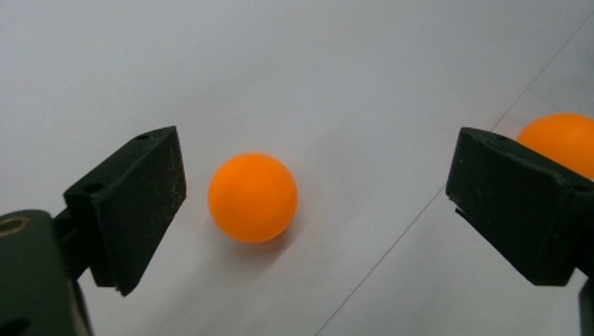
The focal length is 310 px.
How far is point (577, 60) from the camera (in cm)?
23.1
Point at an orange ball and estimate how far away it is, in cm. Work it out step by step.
Location: (252, 189)
Edges: (221, 166), (283, 228)
Size in pixels = √((283 - 221)² + (228 - 166)²) = 88 px
Real size ≈ 3.8 cm
Depth = focal length · real size / size in pixels = 310 · 3.8 / 88 = 13.4 cm
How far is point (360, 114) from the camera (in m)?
0.189
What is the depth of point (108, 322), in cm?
12.9
